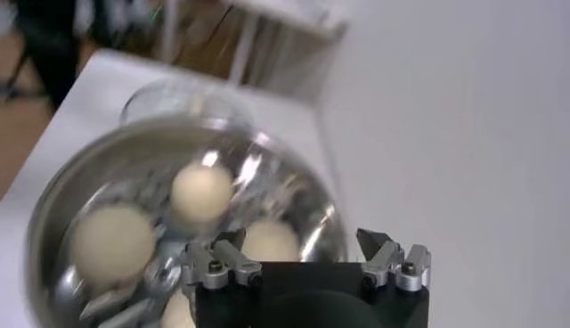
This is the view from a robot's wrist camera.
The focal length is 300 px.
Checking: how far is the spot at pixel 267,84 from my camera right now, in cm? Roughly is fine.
149
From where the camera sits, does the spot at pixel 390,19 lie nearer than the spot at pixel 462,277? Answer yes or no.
No.
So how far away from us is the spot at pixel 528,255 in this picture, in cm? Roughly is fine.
32
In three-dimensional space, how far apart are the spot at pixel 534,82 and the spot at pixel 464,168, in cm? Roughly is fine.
13
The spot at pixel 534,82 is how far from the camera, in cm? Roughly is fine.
35
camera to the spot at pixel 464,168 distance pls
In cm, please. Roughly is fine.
42
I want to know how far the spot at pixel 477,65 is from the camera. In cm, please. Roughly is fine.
43
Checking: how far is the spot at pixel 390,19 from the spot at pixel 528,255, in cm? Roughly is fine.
54
